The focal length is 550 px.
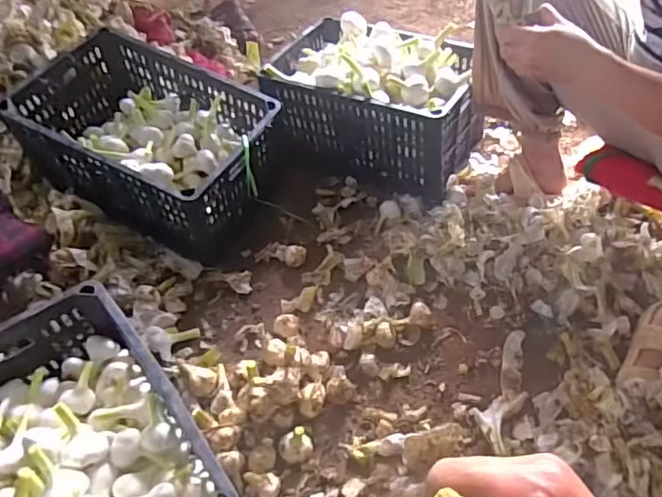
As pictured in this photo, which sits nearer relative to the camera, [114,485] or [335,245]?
[114,485]

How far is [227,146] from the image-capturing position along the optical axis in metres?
1.147

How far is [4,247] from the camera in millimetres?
960

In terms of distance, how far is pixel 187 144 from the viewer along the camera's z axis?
3.864 ft

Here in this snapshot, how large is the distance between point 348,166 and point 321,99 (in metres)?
0.165

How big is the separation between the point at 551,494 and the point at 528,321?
77.4cm

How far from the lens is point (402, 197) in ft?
3.839

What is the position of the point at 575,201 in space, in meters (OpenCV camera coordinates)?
(0.478, -0.092, 1.021)

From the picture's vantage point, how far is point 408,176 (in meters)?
1.175

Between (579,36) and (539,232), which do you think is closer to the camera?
(579,36)

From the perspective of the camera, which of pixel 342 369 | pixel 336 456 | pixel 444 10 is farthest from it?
pixel 444 10

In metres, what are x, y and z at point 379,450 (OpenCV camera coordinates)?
(0.076, 0.314, 0.834)

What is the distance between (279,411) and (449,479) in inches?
25.88

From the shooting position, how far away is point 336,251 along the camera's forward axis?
109.9 centimetres

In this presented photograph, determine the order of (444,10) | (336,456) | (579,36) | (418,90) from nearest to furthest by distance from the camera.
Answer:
(579,36)
(336,456)
(418,90)
(444,10)

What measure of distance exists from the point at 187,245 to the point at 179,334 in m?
0.201

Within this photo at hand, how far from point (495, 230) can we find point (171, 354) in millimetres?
643

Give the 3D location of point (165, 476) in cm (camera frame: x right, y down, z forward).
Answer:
(-21.4, 30.0, 73.6)

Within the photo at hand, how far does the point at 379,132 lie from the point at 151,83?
526 mm

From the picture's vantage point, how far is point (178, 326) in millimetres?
1047

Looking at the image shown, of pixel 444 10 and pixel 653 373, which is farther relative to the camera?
pixel 444 10

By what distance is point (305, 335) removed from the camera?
102.7cm

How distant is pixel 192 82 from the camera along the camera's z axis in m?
1.210
